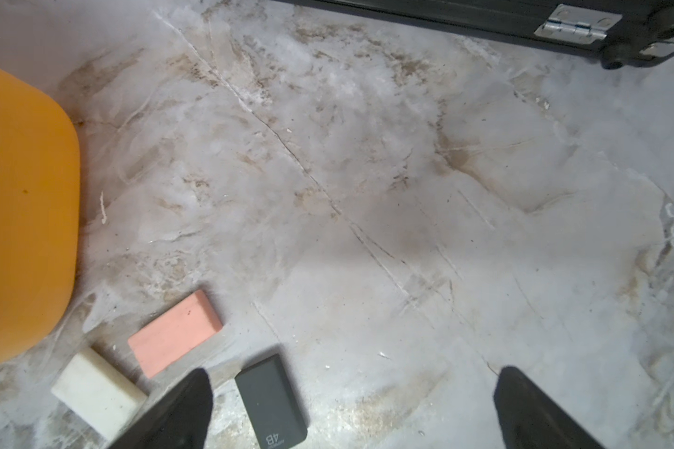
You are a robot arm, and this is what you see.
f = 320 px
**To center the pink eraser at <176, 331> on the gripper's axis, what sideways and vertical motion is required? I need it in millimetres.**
left: 101 millimetres, down: 49 millimetres

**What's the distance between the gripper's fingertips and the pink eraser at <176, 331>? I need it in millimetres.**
approximately 130 millimetres

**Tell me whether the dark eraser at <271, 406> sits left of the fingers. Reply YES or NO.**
YES

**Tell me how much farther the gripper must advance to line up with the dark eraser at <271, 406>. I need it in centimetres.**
approximately 4.6 centimetres

